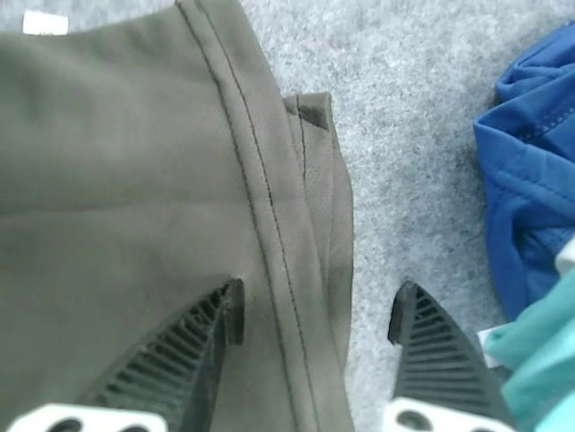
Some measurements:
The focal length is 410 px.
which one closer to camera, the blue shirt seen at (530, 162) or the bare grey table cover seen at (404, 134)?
It's the blue shirt.
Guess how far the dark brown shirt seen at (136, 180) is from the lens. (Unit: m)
The dark brown shirt seen at (136, 180) sits about 0.136 meters away.
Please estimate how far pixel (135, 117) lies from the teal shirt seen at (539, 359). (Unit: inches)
My estimate is 5.6 inches.
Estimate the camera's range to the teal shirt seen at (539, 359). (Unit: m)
The teal shirt seen at (539, 359) sits about 0.113 meters away.
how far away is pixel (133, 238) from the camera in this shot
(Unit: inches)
Its depth is about 5.4 inches.
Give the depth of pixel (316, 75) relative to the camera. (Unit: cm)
15.9 centimeters, roughly.
